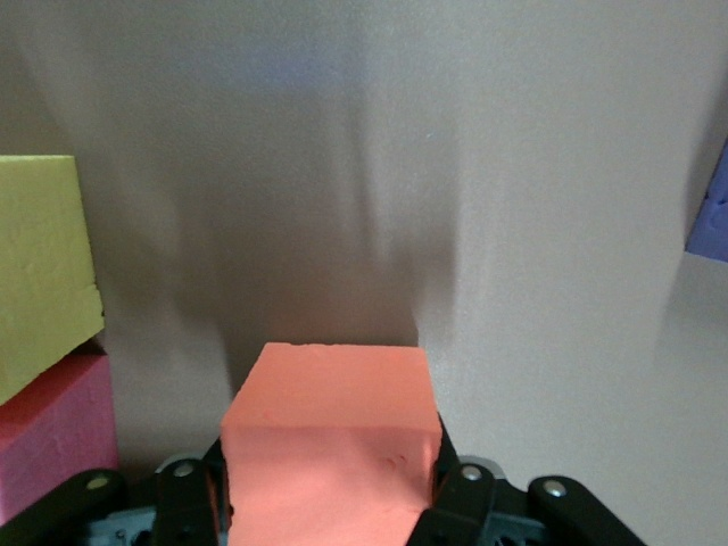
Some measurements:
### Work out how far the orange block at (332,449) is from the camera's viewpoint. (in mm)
117 mm

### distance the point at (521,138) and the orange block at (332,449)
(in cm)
12 cm

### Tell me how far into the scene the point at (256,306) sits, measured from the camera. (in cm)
17 cm

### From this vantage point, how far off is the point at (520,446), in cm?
19 cm

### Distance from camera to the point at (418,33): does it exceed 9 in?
nope

